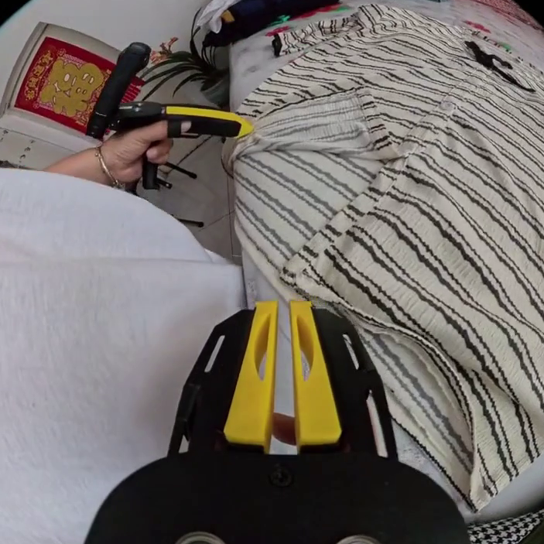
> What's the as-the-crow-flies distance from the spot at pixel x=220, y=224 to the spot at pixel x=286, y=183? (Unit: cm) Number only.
165.7
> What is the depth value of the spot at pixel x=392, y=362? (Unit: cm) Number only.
18.4
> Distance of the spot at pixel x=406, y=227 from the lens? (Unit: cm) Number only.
20.9
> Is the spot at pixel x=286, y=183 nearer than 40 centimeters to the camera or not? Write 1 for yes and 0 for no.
1
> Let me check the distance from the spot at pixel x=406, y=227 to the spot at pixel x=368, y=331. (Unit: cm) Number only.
11.9
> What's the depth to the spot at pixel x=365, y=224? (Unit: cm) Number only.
23.2
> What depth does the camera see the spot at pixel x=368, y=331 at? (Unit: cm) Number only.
20.4
